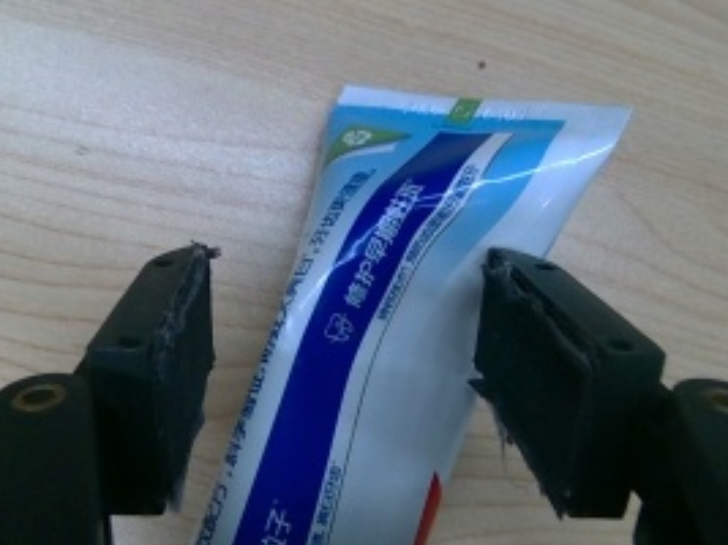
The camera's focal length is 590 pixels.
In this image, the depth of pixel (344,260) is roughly 0.092m.
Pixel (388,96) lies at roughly 0.135m from the camera.
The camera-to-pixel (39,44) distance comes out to 0.124m.
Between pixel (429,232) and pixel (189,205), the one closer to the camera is pixel (429,232).
